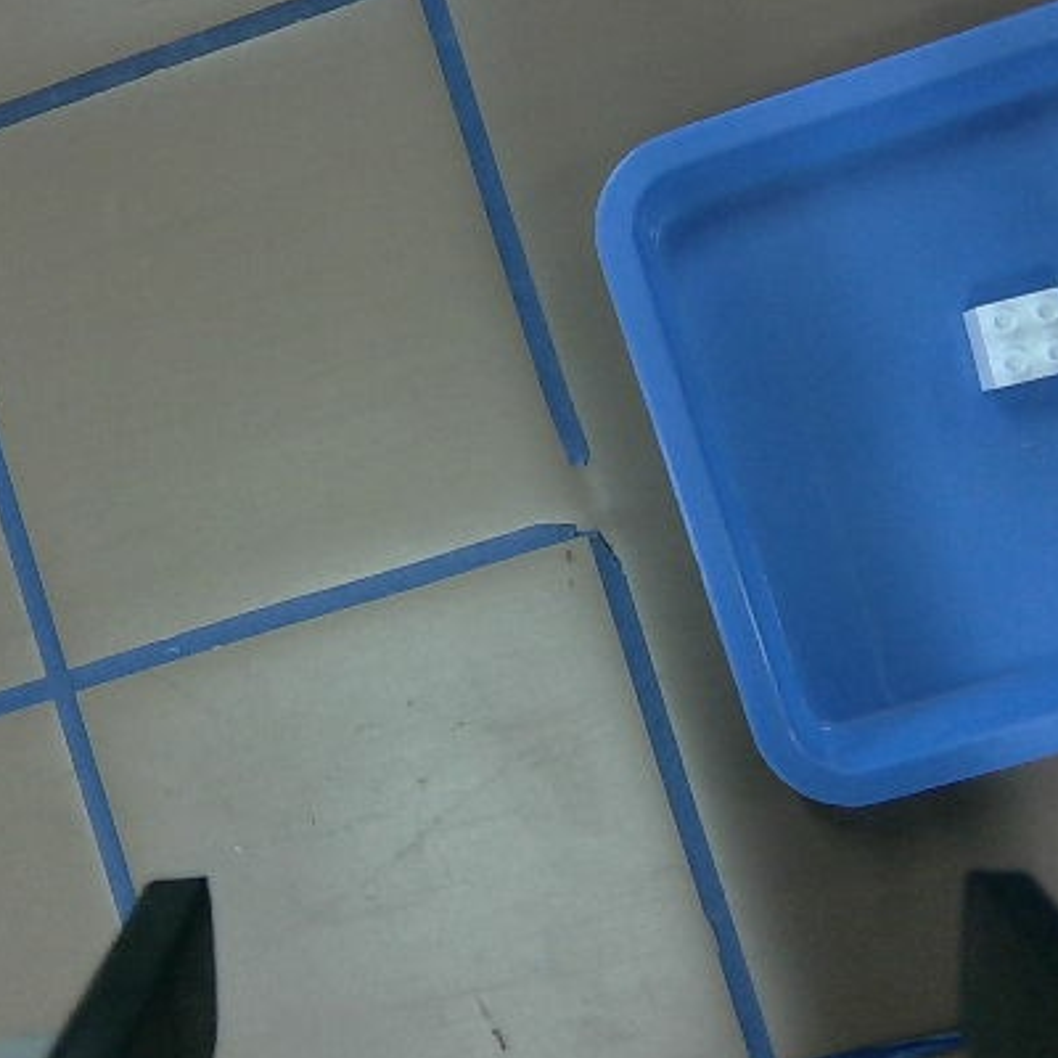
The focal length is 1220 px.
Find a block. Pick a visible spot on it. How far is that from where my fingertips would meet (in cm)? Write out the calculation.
Where the fingertips would meet: pixel (593, 888), depth ≈ 16.0 cm
Block: pixel (1017, 337), depth ≈ 46.6 cm
Ahead = object depth − fingertip depth = 46.6 − 16.0 = 30.6 cm
Right of the fingertips ≈ 18.4 cm
Down from the fingertips ≈ -9.9 cm
Straight-line distance = √(ahead² + right² + down²) = √(30.6² + 18.4² + (-9.9)²) = 37.1 cm
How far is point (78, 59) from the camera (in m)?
0.525
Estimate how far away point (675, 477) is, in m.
0.471
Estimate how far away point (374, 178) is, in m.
0.512
